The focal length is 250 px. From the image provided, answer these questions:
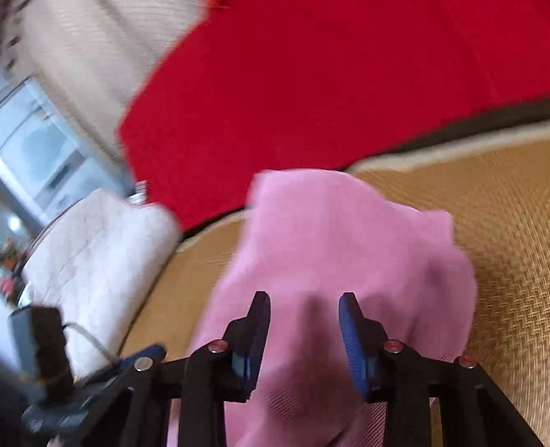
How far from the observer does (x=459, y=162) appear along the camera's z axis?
0.926 feet

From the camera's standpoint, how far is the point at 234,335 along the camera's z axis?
0.076 m

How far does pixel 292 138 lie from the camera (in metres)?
0.540

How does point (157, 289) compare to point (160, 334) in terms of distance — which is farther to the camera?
point (157, 289)

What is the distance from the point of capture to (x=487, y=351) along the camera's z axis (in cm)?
12.8

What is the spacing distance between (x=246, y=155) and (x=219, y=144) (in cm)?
9.9

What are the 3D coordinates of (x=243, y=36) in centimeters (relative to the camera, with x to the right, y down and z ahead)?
(-9.4, -48.6, 52.3)

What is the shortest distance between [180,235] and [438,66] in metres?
0.793

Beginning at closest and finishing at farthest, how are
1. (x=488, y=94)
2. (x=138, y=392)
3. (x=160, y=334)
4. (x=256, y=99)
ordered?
(x=138, y=392) → (x=488, y=94) → (x=160, y=334) → (x=256, y=99)

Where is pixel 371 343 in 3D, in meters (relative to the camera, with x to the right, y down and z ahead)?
(0.029, 0.037, 0.067)

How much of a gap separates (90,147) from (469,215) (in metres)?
1.695

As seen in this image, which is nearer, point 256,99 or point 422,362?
point 422,362

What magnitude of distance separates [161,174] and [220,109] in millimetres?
348

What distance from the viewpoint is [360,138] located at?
0.455 m

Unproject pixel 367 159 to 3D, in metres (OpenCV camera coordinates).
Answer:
(0.173, -0.122, 0.443)

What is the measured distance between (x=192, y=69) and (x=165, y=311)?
2.170 ft

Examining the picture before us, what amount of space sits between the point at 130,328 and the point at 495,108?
37.55 inches

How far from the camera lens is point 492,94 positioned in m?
0.276

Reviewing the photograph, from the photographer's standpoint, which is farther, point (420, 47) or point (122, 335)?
point (122, 335)

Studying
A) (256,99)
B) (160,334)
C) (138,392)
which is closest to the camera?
(138,392)

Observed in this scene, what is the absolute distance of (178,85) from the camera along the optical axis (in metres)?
0.674

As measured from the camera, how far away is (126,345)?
51.8cm

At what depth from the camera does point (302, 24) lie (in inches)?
17.31
